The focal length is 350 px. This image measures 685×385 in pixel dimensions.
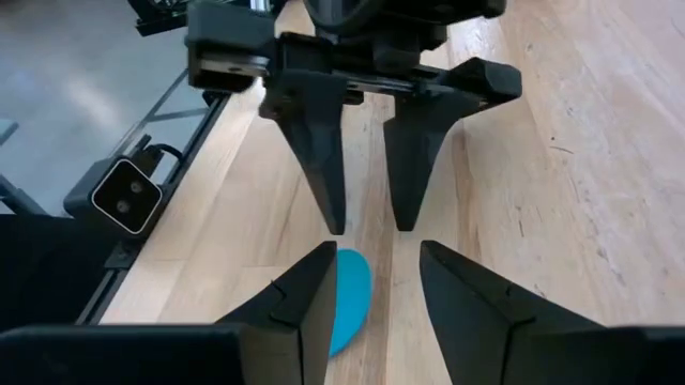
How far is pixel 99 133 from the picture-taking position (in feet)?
7.566

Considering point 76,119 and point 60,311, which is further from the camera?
point 76,119

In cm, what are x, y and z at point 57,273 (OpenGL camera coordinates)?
(-22.4, -6.2, -26.6)

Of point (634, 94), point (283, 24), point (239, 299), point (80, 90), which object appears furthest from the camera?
point (80, 90)

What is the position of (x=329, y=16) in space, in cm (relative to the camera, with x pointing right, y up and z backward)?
(-0.7, 8.6, -16.7)

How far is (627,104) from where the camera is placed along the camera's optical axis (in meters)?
0.224

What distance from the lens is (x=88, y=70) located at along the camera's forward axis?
3150mm

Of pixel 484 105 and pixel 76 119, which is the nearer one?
pixel 484 105

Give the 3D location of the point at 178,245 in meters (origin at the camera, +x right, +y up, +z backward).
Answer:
(-0.120, -0.038, -0.247)

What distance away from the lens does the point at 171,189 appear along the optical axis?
29.0cm

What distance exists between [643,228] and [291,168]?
218 millimetres

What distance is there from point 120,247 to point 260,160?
124mm

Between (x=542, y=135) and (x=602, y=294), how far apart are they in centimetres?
11.1

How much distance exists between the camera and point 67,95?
9.402 ft

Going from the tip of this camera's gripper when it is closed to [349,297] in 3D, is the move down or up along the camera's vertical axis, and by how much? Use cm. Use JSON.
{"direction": "down", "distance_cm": 3.4}

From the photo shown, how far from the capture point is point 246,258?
223 mm

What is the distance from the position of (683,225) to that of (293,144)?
198 mm

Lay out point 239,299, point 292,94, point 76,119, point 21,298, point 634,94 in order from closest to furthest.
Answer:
point 292,94
point 239,299
point 634,94
point 21,298
point 76,119

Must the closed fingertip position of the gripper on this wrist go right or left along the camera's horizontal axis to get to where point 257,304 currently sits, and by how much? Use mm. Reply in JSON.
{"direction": "left", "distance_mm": 27}

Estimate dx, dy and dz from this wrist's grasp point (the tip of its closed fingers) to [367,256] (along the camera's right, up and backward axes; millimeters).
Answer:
(3, -18, -92)

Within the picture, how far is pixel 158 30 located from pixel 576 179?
0.669 meters

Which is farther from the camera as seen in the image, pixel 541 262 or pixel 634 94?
pixel 634 94

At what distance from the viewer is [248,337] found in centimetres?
3.6

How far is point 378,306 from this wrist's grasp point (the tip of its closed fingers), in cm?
8.2

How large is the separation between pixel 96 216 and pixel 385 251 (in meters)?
0.193

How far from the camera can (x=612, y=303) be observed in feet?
0.500

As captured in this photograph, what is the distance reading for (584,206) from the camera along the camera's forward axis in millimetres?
186
